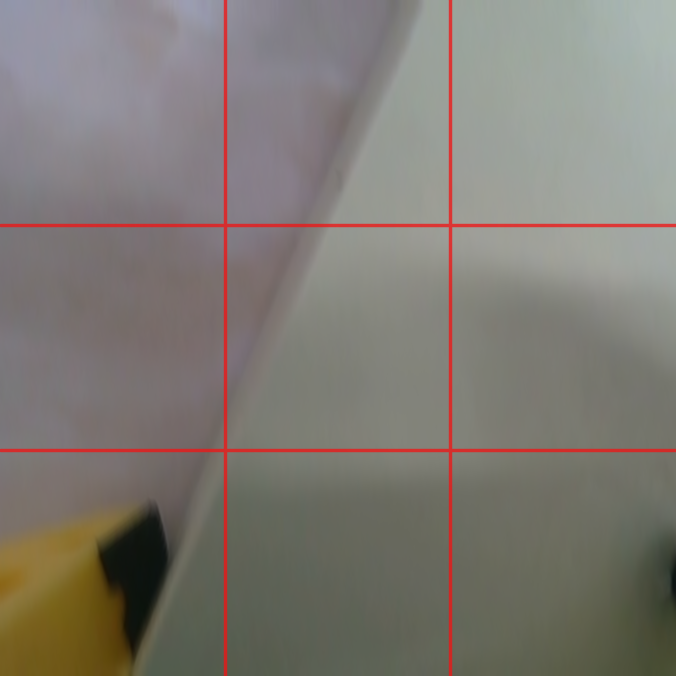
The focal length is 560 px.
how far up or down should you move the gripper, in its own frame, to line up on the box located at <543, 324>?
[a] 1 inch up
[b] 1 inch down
a
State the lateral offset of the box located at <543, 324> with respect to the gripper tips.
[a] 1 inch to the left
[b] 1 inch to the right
b
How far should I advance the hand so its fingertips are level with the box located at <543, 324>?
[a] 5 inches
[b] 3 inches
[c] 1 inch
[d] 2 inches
c
